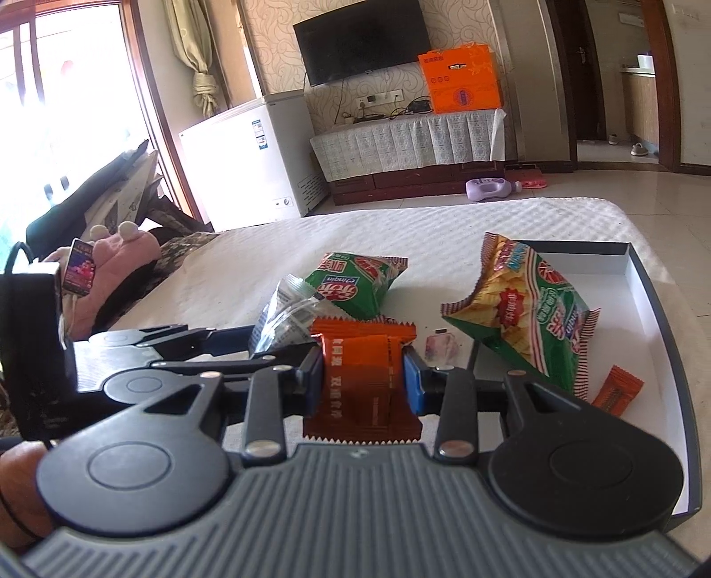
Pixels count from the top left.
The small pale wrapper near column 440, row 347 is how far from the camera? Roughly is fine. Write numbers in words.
thirty centimetres

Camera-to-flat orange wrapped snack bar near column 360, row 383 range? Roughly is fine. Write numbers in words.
twelve centimetres

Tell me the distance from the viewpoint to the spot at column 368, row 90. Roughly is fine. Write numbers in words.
two hundred fifteen centimetres

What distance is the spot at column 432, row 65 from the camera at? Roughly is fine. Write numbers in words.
one hundred fifty-five centimetres

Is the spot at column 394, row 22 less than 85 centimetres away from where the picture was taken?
no

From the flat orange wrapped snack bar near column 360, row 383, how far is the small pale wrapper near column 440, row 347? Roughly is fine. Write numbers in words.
twenty centimetres

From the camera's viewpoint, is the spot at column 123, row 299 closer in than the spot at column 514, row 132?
yes

